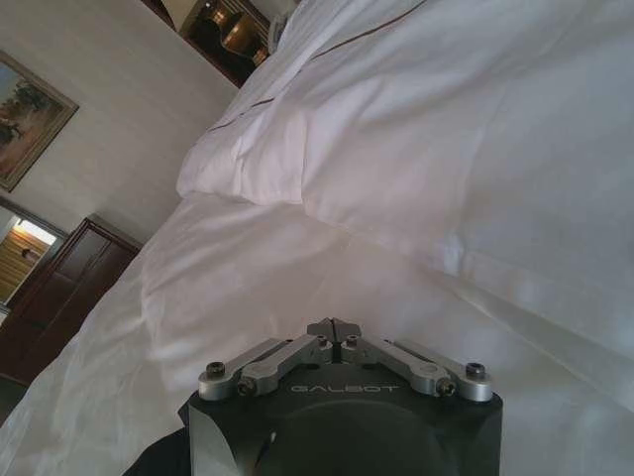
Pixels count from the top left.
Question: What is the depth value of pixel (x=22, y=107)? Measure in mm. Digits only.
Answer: 2724

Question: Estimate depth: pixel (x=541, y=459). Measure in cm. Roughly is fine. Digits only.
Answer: 15

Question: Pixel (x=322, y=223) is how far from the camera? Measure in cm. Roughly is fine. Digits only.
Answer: 38

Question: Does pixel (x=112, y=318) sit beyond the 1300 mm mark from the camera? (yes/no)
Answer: no

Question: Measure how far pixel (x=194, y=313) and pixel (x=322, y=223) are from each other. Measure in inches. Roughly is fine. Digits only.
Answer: 8

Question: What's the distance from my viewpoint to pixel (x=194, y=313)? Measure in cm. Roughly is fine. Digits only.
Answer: 48

